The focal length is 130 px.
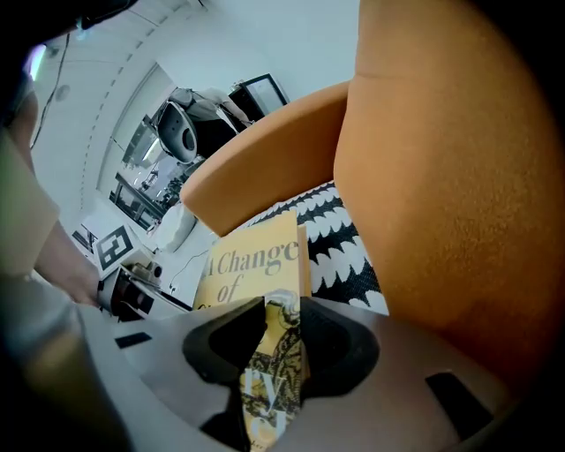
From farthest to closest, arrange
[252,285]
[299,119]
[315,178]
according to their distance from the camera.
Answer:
[315,178] → [299,119] → [252,285]

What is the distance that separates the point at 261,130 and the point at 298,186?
14.2 centimetres

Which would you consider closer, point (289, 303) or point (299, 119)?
point (289, 303)

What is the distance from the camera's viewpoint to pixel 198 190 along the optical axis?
11.22 inches

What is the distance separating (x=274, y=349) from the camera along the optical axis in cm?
9.1

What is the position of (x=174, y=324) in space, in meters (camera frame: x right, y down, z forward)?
(-0.054, 0.048, 0.046)

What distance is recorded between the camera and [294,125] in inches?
8.15

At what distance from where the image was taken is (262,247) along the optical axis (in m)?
0.14

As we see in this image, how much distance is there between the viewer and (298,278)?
10.9 cm

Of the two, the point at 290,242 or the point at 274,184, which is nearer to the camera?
the point at 290,242

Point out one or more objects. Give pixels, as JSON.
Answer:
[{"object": "orange upholstered armchair", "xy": [460, 177]}]

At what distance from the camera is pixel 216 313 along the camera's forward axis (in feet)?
0.21

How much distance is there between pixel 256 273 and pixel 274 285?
24mm

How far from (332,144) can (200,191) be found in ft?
1.01

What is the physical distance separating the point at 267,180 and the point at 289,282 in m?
0.23

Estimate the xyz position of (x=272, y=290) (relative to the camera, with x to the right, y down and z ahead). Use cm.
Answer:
(-1.0, 5.7, 11.3)

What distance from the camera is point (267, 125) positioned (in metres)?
0.22

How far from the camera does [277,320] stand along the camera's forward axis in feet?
0.33
